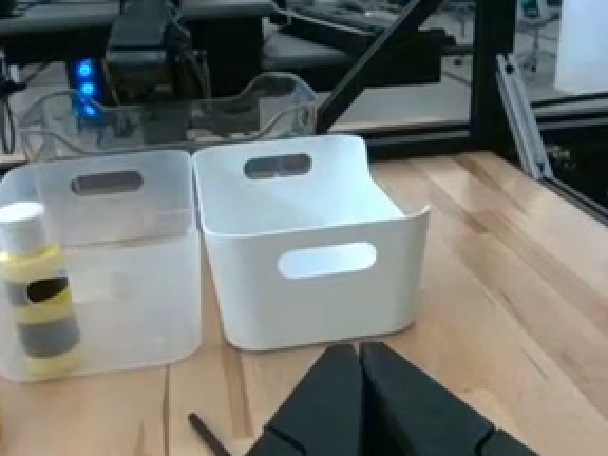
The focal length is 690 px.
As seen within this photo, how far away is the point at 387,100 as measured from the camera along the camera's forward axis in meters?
0.993

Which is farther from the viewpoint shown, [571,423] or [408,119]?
[408,119]

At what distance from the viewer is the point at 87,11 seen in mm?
1056

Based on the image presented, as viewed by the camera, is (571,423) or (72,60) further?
(72,60)

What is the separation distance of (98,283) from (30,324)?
0.153ft

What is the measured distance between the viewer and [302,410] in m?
0.079

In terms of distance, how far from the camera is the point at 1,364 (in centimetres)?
40.3

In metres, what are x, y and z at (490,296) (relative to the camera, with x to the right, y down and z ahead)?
(0.130, 0.048, 0.476)

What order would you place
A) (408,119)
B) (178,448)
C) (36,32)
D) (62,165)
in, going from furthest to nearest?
(36,32) → (408,119) → (62,165) → (178,448)

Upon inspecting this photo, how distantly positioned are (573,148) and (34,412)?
652mm

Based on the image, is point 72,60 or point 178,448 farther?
point 72,60

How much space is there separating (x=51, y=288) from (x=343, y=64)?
77.1 centimetres

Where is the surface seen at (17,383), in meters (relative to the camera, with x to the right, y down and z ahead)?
(-0.172, 0.093, 0.405)

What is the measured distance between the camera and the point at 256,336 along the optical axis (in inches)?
16.41

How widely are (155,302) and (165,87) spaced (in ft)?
1.200

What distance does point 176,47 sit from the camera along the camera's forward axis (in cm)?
71.3

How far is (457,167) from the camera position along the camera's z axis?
0.741 metres

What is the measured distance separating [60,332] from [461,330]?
246mm

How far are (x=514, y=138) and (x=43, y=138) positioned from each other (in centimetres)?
47.4

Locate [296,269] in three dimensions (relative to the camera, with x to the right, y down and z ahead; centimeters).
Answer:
(-0.5, 2.5, 40.9)

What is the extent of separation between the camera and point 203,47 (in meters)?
1.047

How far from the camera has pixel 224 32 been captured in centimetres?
104.5

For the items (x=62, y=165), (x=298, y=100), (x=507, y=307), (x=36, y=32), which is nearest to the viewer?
(x=507, y=307)
